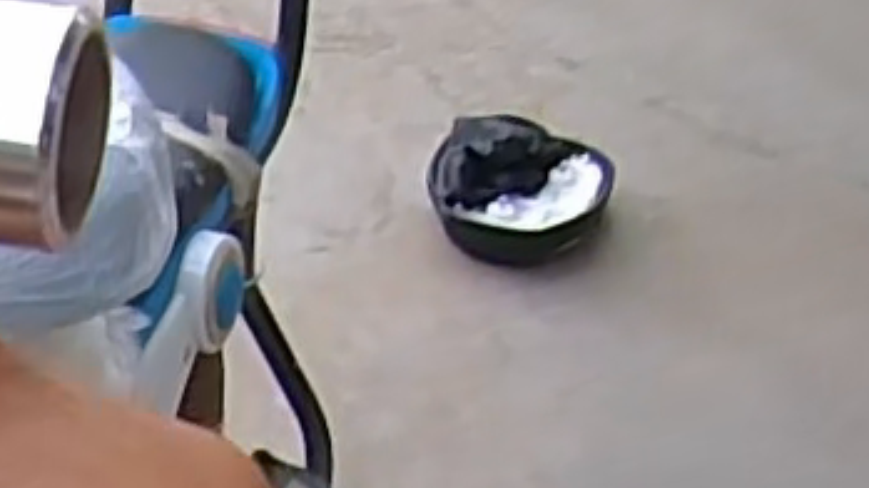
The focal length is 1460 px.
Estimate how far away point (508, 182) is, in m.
1.791
